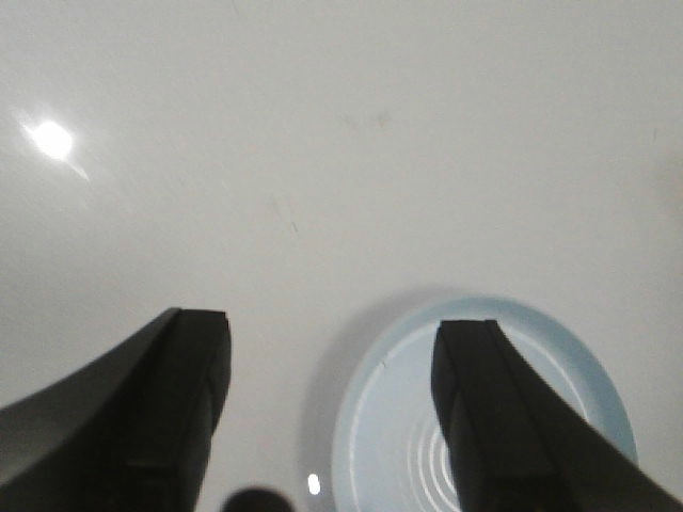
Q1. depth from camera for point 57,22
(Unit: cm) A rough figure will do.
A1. About 32 cm

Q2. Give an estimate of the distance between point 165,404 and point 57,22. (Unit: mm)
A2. About 321 mm

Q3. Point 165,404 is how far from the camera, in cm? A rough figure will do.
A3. About 8 cm

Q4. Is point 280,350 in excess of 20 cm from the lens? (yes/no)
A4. Yes

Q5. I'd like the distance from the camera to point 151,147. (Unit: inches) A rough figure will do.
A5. About 13 in

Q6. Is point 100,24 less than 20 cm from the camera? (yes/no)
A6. No

